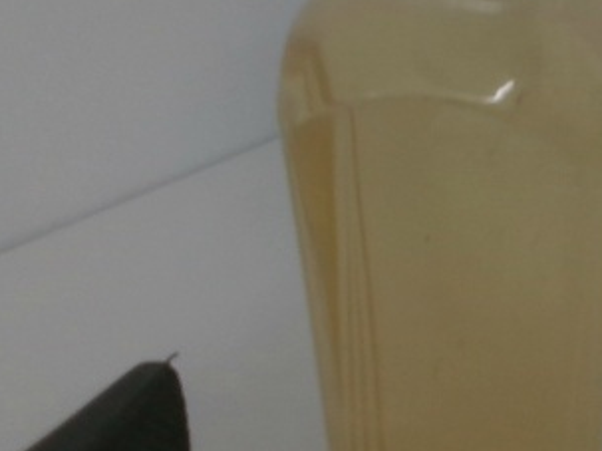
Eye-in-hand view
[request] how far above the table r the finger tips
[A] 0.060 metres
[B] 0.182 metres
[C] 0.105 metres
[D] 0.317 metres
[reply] C
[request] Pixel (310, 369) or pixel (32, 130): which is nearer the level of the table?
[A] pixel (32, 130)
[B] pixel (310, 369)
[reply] B
